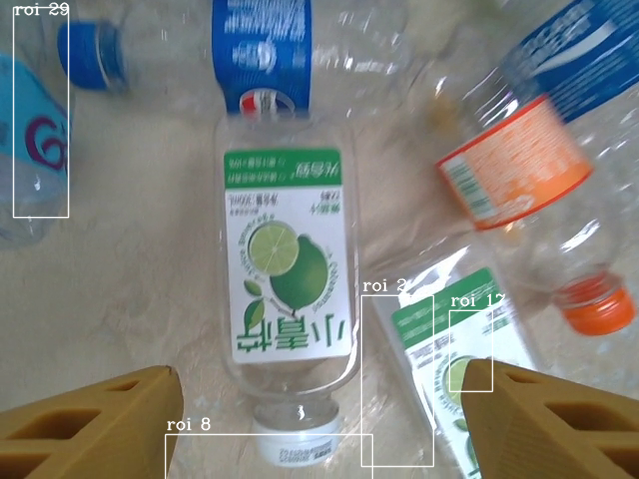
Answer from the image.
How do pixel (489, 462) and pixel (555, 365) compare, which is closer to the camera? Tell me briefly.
It looks like pixel (489, 462) is nearer.

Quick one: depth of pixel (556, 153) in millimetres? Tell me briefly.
The depth is 165mm.

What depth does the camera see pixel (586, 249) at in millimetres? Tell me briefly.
Looks like 182mm.

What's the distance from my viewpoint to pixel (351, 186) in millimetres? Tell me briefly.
Looks like 177mm.

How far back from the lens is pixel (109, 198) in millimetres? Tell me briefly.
Pixel (109, 198) sits about 204mm away.

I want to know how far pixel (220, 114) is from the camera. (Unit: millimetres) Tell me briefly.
Roughly 200mm.

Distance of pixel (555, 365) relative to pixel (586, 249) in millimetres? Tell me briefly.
Best guess: 81mm.

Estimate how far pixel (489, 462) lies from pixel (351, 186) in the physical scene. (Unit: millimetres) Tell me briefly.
About 121mm, straight-line.

